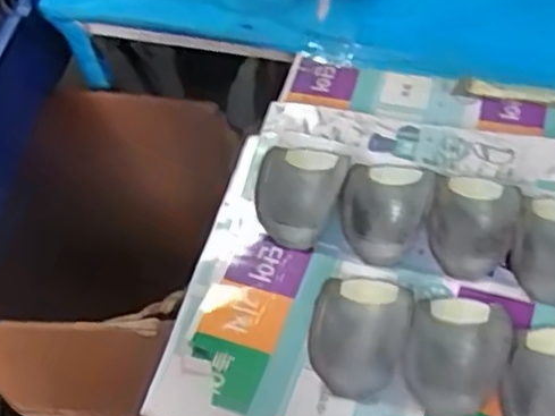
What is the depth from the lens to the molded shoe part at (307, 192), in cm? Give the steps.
Opposite edges: (301, 146), (301, 251)
Real span parallel to the image plane ≈ 12.5 cm
Span in pixels = 251 - 146 = 105 px
Focal length ≈ 730 px
Distance = focal length × real span / span in pixels = 730 × 12.5 / 105 = 86.9 cm
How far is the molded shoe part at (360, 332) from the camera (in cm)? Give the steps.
Opposite edges: (359, 276), (359, 402)
Real span parallel to the image plane ≈ 13.3 cm
Span in pixels = 402 - 276 = 126 px
Distance = focal length × real span / span in pixels = 730 × 13.3 / 126 = 77.1 cm
